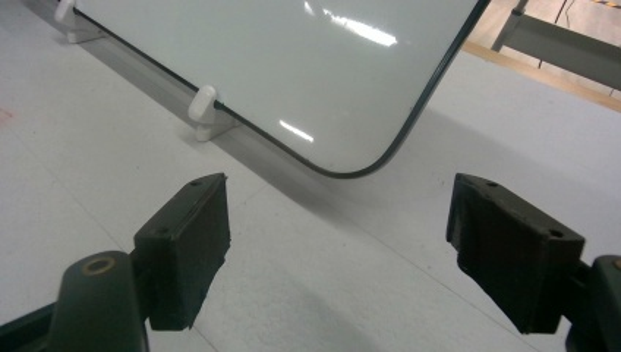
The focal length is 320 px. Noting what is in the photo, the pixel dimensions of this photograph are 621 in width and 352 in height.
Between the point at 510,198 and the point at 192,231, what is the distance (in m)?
0.08

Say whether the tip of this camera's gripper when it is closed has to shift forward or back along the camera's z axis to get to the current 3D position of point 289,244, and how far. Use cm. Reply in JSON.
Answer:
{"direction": "forward", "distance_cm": 5.6}

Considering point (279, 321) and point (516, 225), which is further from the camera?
point (279, 321)

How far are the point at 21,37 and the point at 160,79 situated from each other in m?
0.13

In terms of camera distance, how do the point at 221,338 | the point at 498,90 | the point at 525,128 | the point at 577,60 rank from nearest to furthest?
the point at 221,338
the point at 525,128
the point at 498,90
the point at 577,60

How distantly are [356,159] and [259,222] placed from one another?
0.06 meters

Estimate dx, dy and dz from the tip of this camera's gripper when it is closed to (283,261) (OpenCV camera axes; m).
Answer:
(-0.022, 0.037, 0.049)

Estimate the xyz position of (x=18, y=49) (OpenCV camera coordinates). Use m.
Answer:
(-0.232, -0.100, 0.252)

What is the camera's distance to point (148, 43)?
0.22 meters

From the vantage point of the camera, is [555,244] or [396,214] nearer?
[555,244]

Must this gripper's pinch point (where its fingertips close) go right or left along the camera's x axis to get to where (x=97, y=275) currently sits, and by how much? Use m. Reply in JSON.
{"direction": "left", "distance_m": 0.049}

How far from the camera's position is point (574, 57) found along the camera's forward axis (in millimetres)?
1390

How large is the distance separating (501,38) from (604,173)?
1571mm

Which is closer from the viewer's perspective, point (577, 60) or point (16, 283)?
point (16, 283)

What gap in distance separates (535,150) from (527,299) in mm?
234

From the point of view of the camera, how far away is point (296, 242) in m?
0.17

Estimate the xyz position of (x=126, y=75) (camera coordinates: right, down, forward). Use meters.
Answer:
(-0.144, -0.079, 0.249)

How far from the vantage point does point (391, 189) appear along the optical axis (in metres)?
0.20

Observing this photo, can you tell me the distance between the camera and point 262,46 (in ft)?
0.61

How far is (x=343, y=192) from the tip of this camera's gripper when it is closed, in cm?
8.6

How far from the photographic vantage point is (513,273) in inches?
2.93

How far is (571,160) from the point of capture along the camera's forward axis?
0.25 meters

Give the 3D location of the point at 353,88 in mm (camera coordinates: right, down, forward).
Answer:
(23, -45, 164)

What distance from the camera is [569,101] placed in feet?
1.06

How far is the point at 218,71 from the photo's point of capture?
196mm

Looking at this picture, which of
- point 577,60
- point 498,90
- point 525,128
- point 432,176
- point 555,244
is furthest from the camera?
point 577,60

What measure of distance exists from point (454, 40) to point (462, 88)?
18.2 cm
